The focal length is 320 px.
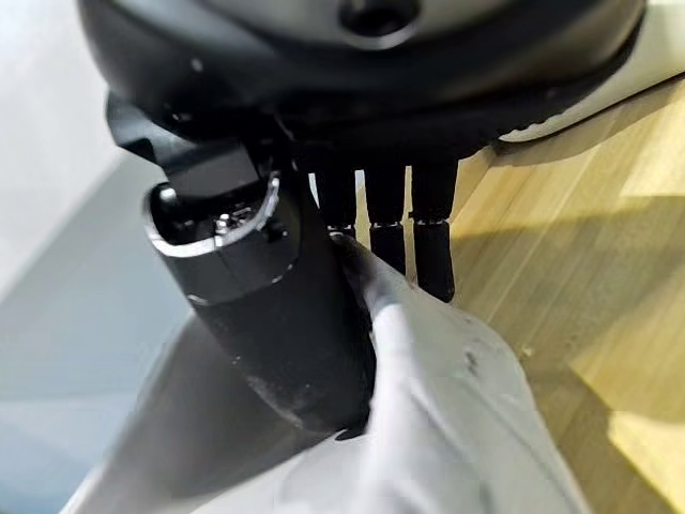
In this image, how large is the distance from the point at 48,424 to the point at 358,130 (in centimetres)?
31.4

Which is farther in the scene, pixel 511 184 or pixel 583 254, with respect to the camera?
pixel 511 184

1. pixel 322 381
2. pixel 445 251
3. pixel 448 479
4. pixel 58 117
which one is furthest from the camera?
pixel 58 117

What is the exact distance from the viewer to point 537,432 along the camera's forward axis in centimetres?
7.3

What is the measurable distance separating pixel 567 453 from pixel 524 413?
6.8cm

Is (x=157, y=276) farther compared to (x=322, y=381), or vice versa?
(x=157, y=276)

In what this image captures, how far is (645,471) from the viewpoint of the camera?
0.310ft

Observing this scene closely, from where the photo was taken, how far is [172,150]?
56 mm

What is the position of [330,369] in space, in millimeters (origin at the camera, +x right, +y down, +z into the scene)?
(-3, 25, 78)

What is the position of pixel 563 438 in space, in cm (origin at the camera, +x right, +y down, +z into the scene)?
(8.1, 6.3, 11.7)

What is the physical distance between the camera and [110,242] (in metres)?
0.233

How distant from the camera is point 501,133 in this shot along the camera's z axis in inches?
2.46

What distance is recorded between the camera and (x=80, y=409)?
24.1cm

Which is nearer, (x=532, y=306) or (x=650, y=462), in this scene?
(x=650, y=462)

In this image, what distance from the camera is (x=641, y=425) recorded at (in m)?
0.101

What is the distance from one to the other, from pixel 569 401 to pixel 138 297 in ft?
0.893

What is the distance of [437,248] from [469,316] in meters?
0.049

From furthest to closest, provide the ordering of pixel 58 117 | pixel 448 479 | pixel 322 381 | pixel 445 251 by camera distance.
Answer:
pixel 58 117
pixel 445 251
pixel 322 381
pixel 448 479

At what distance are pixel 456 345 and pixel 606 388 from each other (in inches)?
3.57

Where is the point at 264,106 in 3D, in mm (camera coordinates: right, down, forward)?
(-12, -25, 51)

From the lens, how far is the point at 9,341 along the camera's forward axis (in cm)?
21.9

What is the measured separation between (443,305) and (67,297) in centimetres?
26.6

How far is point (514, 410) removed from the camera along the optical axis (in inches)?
2.64
